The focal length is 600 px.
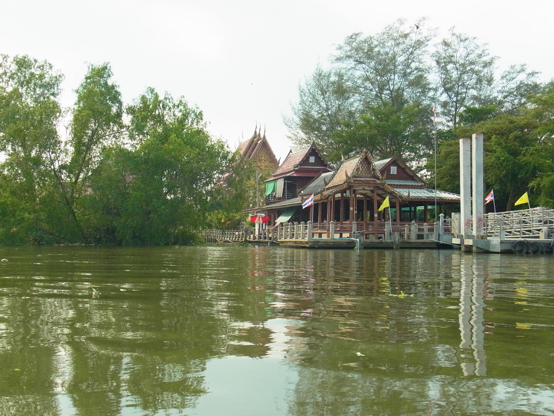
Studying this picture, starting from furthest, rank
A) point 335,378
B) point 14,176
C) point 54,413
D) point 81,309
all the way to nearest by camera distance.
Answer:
point 14,176
point 81,309
point 335,378
point 54,413

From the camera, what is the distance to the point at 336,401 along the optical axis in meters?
2.80

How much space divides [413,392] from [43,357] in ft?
7.01

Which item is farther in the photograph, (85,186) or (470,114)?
(470,114)

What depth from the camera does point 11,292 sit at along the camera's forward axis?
23.3ft

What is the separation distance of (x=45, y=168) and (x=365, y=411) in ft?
119

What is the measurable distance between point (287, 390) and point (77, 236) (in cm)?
3602

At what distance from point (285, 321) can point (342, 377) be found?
6.07ft

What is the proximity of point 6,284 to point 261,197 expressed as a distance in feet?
180

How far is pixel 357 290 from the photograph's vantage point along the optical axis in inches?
313

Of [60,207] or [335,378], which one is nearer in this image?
[335,378]

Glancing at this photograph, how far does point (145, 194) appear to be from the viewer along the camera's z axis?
3516 cm

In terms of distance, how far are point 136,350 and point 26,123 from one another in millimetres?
33701

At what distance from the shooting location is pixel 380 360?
11.8 feet

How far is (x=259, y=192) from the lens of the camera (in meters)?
63.7

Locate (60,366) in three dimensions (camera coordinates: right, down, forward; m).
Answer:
(-1.21, 0.89, 3.34)

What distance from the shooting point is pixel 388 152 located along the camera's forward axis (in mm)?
52625

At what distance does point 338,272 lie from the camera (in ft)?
38.7

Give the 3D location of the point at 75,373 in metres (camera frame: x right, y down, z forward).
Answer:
(-1.08, 0.89, 3.20)

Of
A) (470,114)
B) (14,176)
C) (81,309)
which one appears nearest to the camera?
(81,309)

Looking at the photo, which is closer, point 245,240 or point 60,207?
point 60,207

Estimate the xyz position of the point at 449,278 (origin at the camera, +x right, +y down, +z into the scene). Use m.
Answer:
(3.00, 1.22, 10.41)

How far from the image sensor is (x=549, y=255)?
23062 mm
